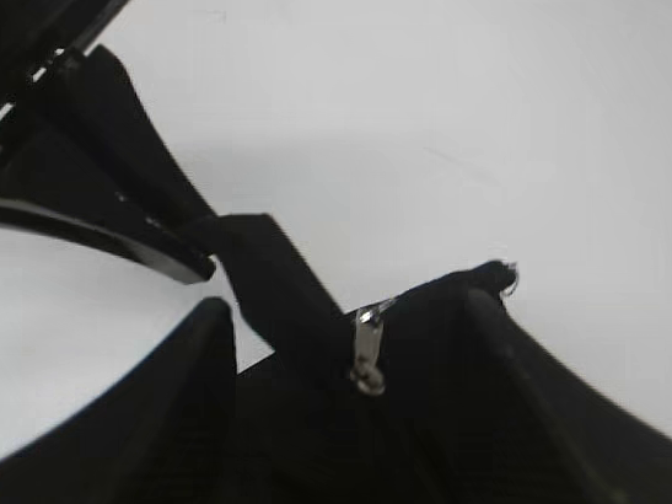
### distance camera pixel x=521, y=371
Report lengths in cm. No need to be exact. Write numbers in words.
Nine centimetres.

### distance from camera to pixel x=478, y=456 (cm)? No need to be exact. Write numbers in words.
Eleven centimetres.

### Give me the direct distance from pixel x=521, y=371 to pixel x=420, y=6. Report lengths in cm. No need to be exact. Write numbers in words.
Forty-two centimetres.

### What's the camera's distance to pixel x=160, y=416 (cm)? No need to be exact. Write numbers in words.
Eight centimetres.

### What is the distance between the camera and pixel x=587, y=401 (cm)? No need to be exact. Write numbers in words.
Eight centimetres.

